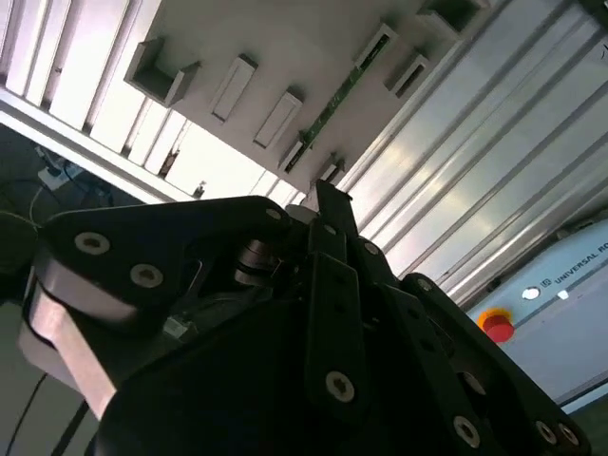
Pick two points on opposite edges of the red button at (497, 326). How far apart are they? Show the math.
Actual span ≈ 2.9 cm
Endpoints: (490, 316), (507, 339)
Span in pixels = √((507 - 490)² + (339 - 316)²) = 29 px
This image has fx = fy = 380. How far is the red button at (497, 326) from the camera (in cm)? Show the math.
Depth = focal length · actual span / span in pixels = 380 · 2.9 / 29 = 38.0 cm
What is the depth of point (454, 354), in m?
0.106
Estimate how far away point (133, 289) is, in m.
0.071
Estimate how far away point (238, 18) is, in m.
0.294
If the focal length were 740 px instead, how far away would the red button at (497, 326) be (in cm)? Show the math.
Depth = focal length · actual span / span in pixels = 740 · 2.9 / 29 = 74.0 cm
